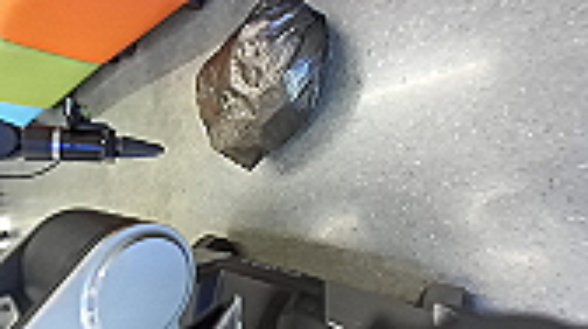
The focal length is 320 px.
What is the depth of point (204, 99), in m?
0.749
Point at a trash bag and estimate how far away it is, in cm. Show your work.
Pixel: (264, 82)
Opposite edges: (226, 45), (307, 117)
Apparent size = √((307 − 226)² + (117 − 45)²) = 108 px
Real size ≈ 23.2 cm
Depth = focal length × real size ÷ apparent size = 320 × 23.2 ÷ 108 = 68.7 cm
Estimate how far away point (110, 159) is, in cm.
58.2
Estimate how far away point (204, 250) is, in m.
0.724
